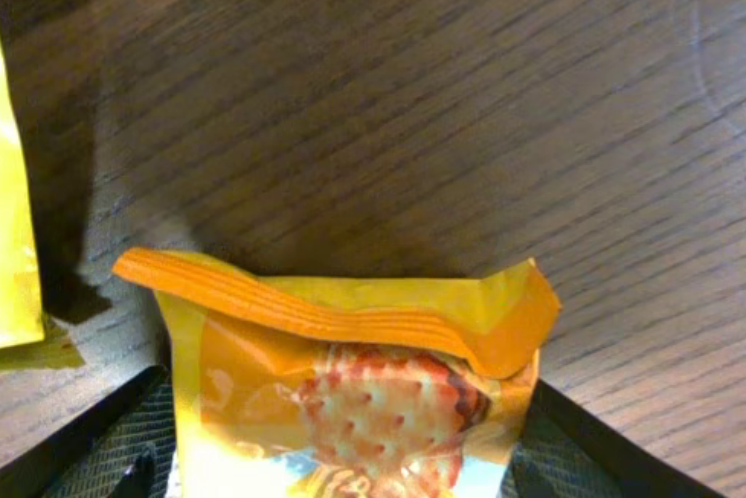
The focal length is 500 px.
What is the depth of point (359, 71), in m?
0.08
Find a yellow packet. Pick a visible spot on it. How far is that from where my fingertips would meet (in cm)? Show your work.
Where the fingertips would meet: pixel (325, 402), depth ≈ 9.5 cm
Yellow packet: pixel (353, 382), depth ≈ 7.4 cm
Ahead = object depth - fingertip depth = 7.4 - 9.5 = -2.1 cm
Right of the fingertips ≈ 0.4 cm
Down from the fingertips ≈ -1.1 cm
Straight-line distance = √(ahead² + right² + down²) = √((-2.1)² + 0.4² + (-1.1)²) = 2.4 cm
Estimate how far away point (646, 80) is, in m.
0.07
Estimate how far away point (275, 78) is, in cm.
7.6
